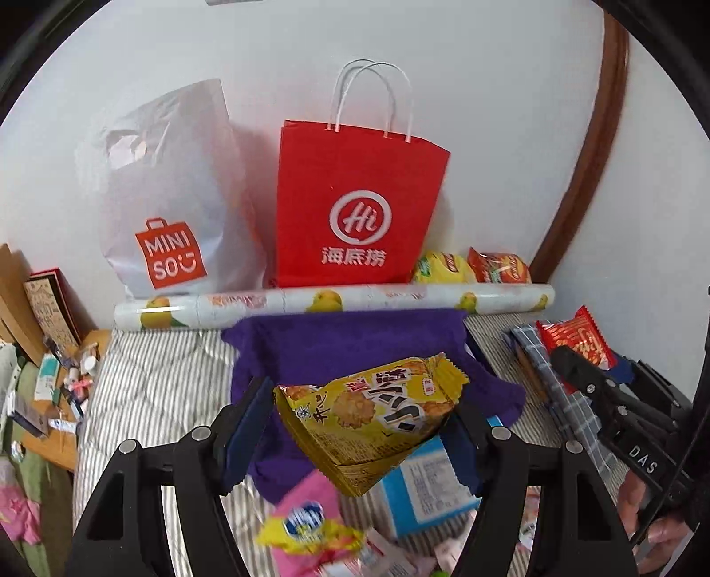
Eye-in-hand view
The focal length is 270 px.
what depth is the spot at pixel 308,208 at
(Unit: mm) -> 331 mm
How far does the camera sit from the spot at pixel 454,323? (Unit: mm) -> 409 mm
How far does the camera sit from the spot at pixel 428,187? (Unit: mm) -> 340 mm
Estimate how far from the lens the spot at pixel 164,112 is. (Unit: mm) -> 163 mm
